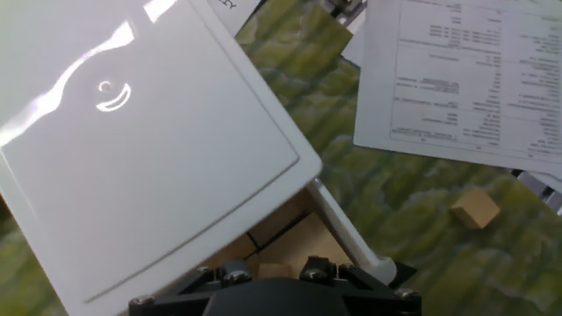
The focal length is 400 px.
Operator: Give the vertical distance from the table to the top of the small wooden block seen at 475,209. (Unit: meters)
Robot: roughly 0.030 meters
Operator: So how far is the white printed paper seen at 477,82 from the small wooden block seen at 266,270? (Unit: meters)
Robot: roughly 0.355 meters
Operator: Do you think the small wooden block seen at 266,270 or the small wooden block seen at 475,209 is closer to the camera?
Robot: the small wooden block seen at 266,270
